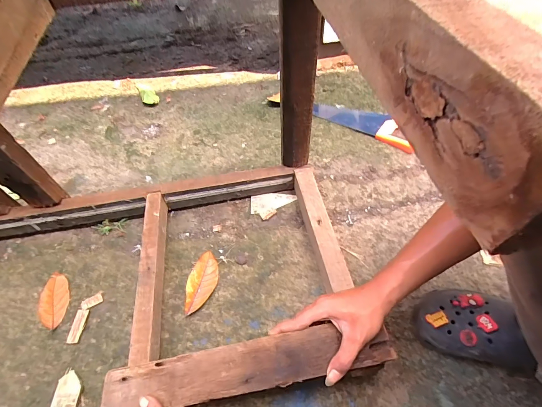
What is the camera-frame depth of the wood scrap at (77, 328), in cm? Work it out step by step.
Opposite edges: (84, 309), (71, 344)
Physical size across the view ~ 6.5 cm
Size in pixels = sqrt((84 - 71)**2 + (344 - 309)**2) = 37 px
Focal length ~ 300 px
Distance from the camera = focal length * physical size / size in pixels = 300 * 6.5 / 37 = 52.7 cm
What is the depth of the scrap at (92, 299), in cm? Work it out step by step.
Opposite edges: (81, 307), (102, 296)
Physical size across the view ~ 4.5 cm
Size in pixels = sqrt((102 - 81)**2 + (307 - 296)**2) = 24 px
Distance from the camera = focal length * physical size / size in pixels = 300 * 4.5 / 24 = 56.2 cm
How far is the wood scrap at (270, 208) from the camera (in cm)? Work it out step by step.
Opposite edges: (250, 206), (297, 199)
Physical size across the view ~ 10.6 cm
Size in pixels = sqrt((297 - 250)**2 + (206 - 199)**2) = 48 px
Distance from the camera = focal length * physical size / size in pixels = 300 * 10.6 / 48 = 66.2 cm
